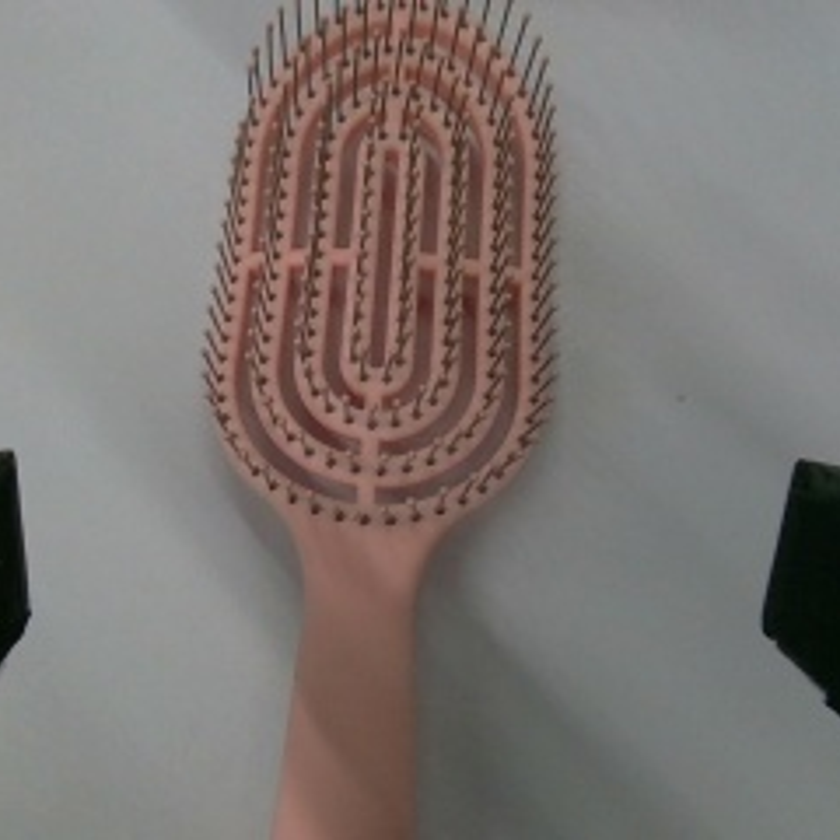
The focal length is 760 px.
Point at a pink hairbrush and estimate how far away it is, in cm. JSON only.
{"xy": [383, 313], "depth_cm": 16.3}
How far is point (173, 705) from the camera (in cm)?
15.6
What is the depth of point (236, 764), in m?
0.152
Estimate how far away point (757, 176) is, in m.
0.177
